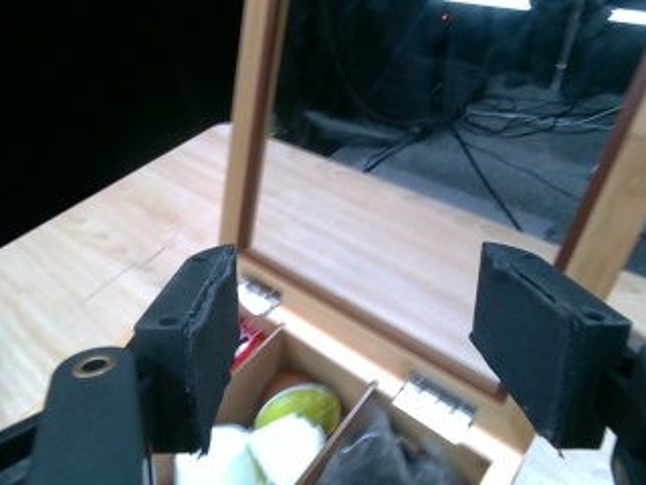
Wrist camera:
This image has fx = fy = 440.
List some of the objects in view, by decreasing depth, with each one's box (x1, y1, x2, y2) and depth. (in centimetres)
- red packet: [232, 315, 264, 372]; 29.7 cm
- green round object: [254, 384, 341, 437]; 26.6 cm

